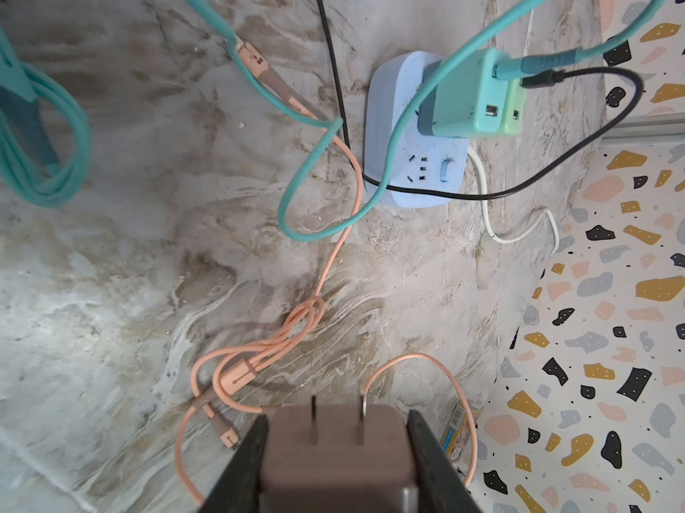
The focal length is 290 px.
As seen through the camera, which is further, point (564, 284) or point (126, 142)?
point (564, 284)

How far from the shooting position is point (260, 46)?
159mm

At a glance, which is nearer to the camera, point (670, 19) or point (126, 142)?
point (126, 142)

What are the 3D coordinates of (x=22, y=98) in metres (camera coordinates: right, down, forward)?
(-0.104, -0.048, 0.091)

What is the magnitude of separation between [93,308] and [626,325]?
738 mm

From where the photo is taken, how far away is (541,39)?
35.0 centimetres

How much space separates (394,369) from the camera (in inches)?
12.57

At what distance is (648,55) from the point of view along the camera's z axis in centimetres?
49.5

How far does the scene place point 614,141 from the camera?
2.033ft

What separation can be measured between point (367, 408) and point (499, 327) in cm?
48.4

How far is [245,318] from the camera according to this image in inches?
7.48

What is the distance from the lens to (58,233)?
12.3cm

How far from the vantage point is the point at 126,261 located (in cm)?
14.1

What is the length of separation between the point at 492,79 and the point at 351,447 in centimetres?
18.8

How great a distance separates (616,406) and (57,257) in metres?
0.74

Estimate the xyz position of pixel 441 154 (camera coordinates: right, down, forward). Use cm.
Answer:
(7.8, -7.4, 23.3)

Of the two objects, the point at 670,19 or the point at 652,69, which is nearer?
the point at 670,19

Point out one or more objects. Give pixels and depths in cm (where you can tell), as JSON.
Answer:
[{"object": "blue power strip", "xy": [413, 178], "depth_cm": 21.8}, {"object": "loose pink cable", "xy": [338, 246]}, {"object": "pink charger adapter", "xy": [336, 448], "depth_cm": 7.3}]
